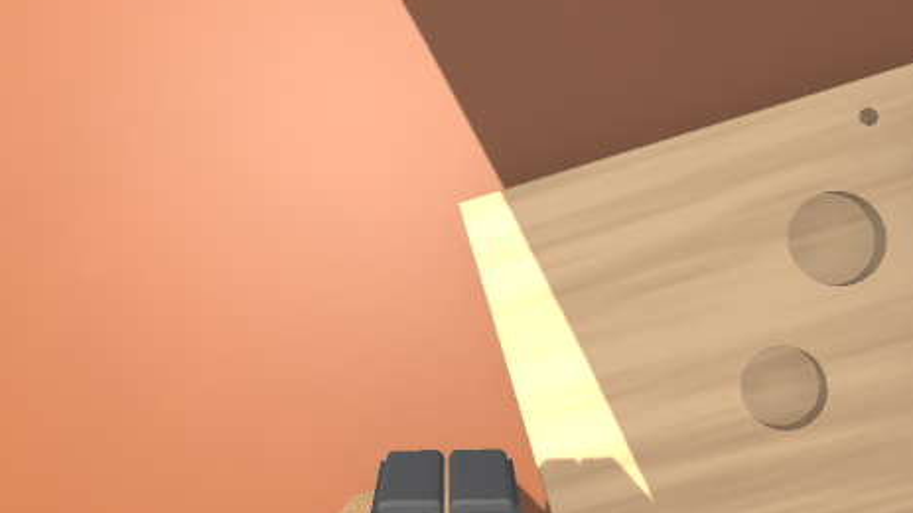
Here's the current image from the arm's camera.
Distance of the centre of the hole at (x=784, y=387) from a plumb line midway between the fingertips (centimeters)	7.2 centimeters
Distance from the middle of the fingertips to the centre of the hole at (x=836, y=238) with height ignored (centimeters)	9.5 centimeters
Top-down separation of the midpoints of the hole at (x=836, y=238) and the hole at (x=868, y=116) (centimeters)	3.1 centimeters
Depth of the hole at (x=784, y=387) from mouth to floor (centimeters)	0.5 centimeters
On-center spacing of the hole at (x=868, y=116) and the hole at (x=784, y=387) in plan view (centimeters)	6.9 centimeters
